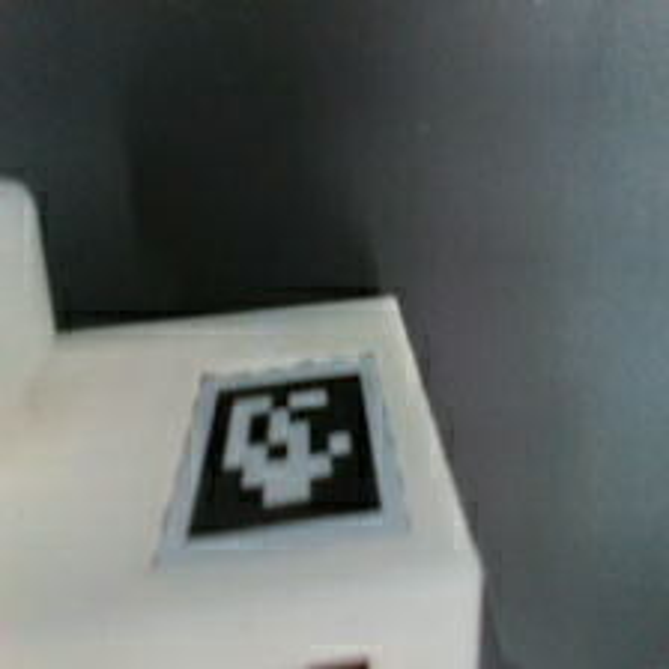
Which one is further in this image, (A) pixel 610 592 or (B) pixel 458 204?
(A) pixel 610 592

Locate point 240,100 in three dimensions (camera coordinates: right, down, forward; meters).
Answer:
(-0.016, -0.021, 0.076)

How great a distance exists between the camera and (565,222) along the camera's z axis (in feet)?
0.280

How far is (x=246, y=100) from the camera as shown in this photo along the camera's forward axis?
76 millimetres

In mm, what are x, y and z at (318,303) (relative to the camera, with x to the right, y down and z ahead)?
(-4, -3, 84)

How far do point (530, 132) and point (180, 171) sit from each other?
0.059 metres

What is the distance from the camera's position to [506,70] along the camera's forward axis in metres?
0.079

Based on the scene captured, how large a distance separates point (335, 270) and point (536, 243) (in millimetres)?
36

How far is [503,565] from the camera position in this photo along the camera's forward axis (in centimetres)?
9.9

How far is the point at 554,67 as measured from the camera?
0.261 ft

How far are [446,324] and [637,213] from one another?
0.036m

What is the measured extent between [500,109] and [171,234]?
57 millimetres

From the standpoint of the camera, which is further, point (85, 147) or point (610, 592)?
point (610, 592)

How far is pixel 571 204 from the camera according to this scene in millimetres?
85

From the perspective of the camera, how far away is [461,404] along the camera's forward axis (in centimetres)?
9.1

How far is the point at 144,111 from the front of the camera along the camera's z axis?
7.5cm

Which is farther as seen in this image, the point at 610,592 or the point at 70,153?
the point at 610,592

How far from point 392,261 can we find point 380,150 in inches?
0.44

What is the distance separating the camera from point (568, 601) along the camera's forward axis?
103 millimetres

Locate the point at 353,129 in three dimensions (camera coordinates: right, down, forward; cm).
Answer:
(0.2, -1.9, 7.9)

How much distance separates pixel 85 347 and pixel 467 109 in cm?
6.9
